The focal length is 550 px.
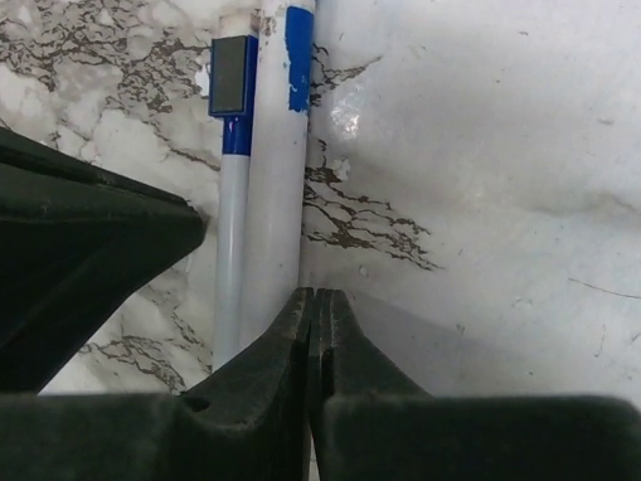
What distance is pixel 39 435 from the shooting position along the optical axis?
1.33 inches

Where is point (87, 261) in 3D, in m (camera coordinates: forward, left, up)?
(0.133, 0.055, -0.005)

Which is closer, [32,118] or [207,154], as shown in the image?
[207,154]

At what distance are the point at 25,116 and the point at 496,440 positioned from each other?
220mm

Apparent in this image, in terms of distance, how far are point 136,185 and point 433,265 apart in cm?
8.2

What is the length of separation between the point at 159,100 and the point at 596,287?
141mm

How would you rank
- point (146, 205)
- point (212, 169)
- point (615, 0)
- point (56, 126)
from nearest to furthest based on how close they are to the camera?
point (615, 0) → point (146, 205) → point (212, 169) → point (56, 126)

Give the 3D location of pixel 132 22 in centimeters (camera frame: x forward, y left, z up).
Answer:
(18.4, 6.3, 7.3)

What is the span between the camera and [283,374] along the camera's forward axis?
0.089 m

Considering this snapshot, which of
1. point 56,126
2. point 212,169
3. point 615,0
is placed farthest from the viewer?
point 56,126

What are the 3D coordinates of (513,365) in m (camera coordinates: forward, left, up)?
(0.133, -0.048, -0.031)

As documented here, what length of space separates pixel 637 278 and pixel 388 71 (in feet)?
0.264

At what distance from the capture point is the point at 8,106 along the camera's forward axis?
8.32 inches

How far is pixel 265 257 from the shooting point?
0.149 metres

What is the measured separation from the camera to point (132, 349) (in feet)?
0.611

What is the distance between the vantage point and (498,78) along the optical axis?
0.436 ft

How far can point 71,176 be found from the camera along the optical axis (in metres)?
0.131

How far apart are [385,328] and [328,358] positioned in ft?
0.176

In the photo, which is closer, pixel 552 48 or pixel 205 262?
pixel 552 48

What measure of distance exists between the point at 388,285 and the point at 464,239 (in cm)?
2.4

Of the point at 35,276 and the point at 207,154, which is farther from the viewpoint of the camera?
the point at 207,154

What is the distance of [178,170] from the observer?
17.6 cm

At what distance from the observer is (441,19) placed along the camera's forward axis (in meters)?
0.139
